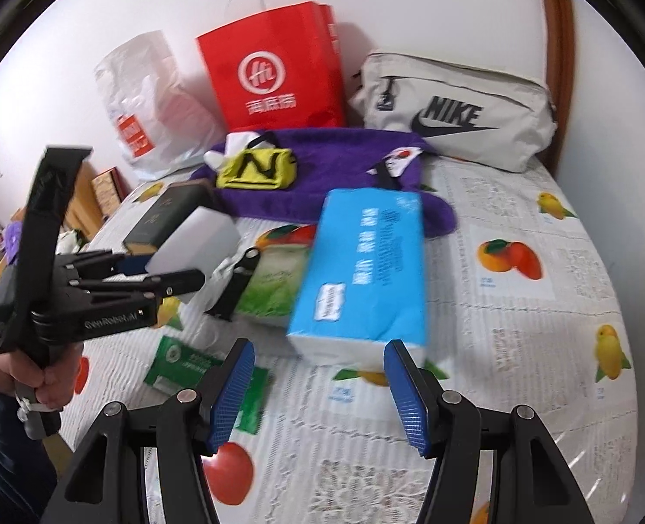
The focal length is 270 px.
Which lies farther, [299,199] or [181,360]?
[299,199]

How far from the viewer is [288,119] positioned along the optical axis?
439mm

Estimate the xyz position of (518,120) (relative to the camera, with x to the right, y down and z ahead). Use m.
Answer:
(0.307, -0.228, 0.289)

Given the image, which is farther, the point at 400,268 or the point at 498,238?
the point at 498,238

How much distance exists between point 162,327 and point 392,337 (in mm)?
234

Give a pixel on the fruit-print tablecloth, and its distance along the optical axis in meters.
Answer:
[529,327], 0.182 meters

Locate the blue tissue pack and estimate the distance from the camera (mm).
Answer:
(363, 272), 178 mm

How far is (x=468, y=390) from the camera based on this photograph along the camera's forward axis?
0.162m

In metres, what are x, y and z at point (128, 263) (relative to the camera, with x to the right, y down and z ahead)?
(-0.169, -0.001, 0.188)

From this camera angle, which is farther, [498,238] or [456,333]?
[498,238]

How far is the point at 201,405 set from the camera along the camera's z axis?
6.8 cm

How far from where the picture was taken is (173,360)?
20.9 centimetres

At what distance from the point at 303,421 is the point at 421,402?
0.416 feet

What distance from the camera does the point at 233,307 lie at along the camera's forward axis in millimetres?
246

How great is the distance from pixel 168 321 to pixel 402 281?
9.30 inches

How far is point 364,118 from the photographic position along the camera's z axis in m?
0.454

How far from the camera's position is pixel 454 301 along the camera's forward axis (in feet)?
0.707

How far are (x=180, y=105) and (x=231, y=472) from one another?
1.872 ft

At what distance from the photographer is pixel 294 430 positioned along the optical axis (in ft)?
0.539
